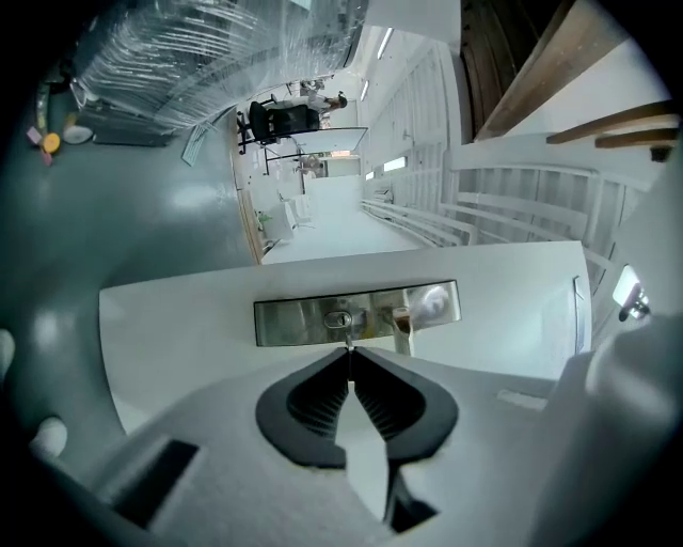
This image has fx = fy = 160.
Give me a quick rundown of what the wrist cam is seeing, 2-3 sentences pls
The gripper is right up against a white door, with its black fingertips at the lock on a shiny metal plate. Past the door there's a bright white room with a dark office chair and a desk. Off to the upper left, something bulky is covered in clear plastic wrap on a grey floor.
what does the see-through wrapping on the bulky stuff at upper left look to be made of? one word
Plastic
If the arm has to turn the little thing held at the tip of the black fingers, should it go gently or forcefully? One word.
Gently
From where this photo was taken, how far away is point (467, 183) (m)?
~1.33 metres
